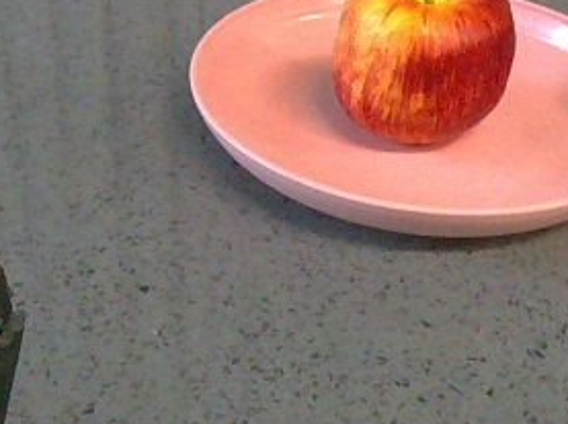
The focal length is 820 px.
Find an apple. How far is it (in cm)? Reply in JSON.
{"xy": [425, 56], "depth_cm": 29.5}
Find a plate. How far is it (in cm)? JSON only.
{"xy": [269, 99], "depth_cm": 35.7}
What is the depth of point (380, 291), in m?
0.26
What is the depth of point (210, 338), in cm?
24.5
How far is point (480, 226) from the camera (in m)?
0.26
